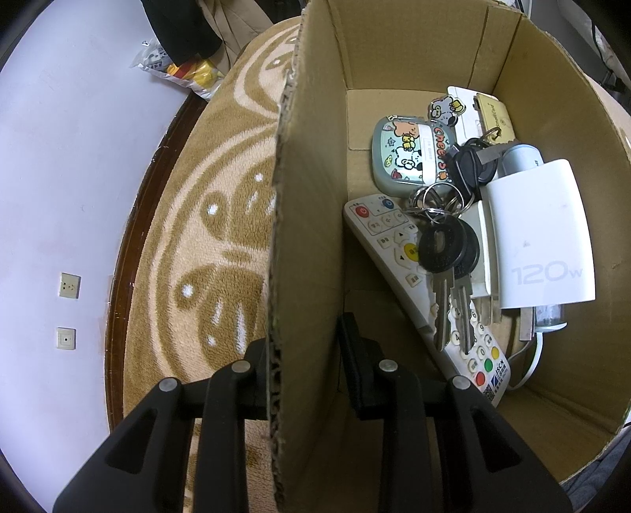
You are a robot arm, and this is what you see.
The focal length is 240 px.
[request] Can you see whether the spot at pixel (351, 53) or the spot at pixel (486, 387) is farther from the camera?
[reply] The spot at pixel (351, 53).
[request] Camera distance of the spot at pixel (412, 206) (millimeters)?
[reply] ~132 millimeters.
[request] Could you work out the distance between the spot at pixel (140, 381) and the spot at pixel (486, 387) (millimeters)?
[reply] ~311 millimeters.
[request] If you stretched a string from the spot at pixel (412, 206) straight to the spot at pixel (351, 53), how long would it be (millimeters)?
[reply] ~125 millimeters.
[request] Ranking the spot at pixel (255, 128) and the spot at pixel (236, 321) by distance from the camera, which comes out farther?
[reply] The spot at pixel (255, 128).
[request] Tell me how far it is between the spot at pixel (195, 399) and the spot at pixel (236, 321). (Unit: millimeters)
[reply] ~117 millimeters.
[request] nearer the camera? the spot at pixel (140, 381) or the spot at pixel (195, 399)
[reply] The spot at pixel (195, 399).
